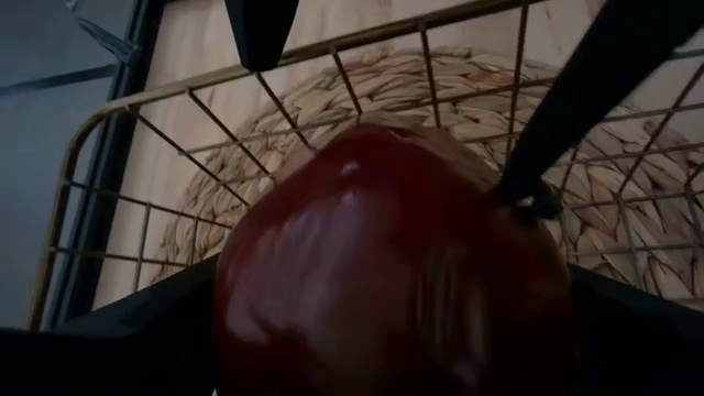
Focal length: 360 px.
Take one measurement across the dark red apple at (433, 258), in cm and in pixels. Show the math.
Real size ≈ 7.2 cm
Opposite edges: (219, 258), (561, 258)
Size in the image = 561 - 219 = 342 px
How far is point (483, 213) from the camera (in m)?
0.066
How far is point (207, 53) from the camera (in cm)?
33.4
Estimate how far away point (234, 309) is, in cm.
6.8
